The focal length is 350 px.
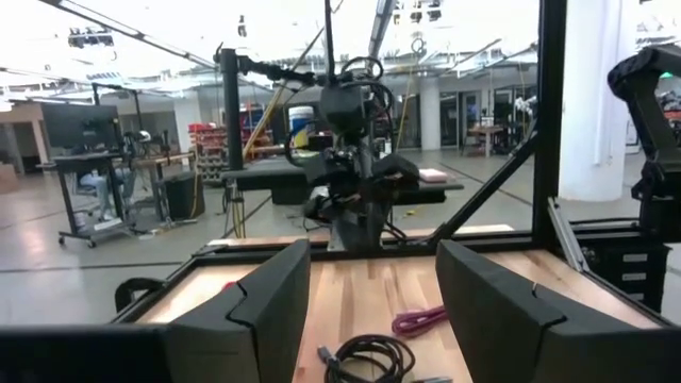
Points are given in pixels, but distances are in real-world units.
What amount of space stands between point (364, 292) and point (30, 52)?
5.670m

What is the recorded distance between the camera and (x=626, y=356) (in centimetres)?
4.4

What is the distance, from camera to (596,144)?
3.483m

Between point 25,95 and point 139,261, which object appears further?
point 25,95

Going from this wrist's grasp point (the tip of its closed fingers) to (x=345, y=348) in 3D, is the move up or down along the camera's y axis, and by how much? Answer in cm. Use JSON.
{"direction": "down", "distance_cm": 16.5}

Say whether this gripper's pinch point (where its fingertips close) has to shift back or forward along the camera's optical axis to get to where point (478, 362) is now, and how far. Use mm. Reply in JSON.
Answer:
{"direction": "back", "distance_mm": 29}

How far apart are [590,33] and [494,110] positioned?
1492 mm

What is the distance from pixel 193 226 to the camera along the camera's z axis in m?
3.996

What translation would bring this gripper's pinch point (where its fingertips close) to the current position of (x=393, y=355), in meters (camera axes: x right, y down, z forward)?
(0.047, 0.165, 0.282)

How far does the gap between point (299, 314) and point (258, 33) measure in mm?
4776

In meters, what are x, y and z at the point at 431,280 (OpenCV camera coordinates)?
(0.153, 0.149, 0.598)

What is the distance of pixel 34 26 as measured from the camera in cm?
415.7

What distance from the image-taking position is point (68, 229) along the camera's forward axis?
403.6 cm

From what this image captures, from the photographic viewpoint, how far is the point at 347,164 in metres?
0.479

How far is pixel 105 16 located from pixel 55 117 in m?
1.372

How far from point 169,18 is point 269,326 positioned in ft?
16.785

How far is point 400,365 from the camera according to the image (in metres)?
0.374

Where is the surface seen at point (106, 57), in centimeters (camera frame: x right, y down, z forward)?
(-302.0, -174.8, 435.1)

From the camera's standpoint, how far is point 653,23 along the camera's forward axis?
3.737m

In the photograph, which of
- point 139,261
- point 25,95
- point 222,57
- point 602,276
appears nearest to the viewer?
point 602,276

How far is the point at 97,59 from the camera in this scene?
434.4 cm

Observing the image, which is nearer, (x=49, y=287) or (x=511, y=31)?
(x=49, y=287)

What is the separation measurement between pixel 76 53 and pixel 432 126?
4679mm

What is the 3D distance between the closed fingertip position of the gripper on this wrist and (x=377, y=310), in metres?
0.437

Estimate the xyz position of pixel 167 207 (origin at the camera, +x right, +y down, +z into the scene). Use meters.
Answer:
(-2.004, 0.150, 3.908)

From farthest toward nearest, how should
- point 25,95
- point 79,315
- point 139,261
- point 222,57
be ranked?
point 25,95 → point 139,261 → point 79,315 → point 222,57

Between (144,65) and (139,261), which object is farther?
(144,65)
